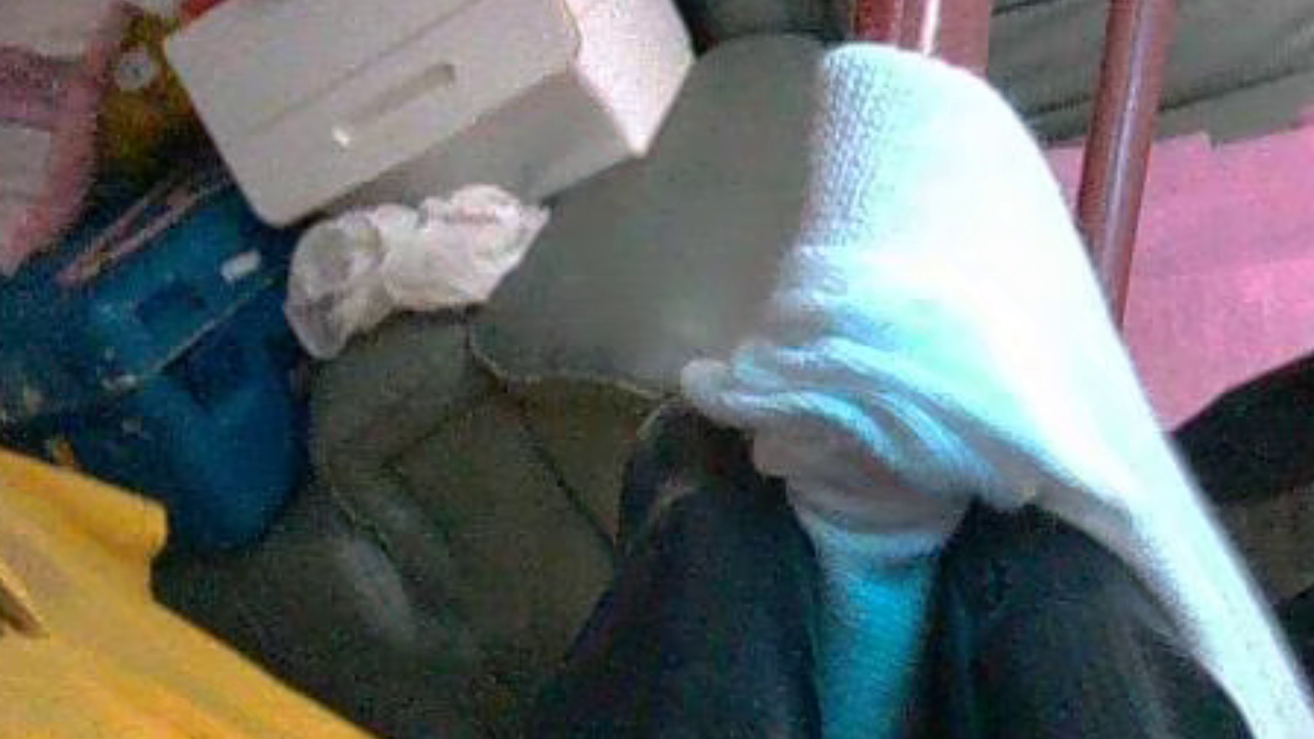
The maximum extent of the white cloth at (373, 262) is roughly 0.245 m.
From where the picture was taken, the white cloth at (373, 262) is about 1.019 m away.
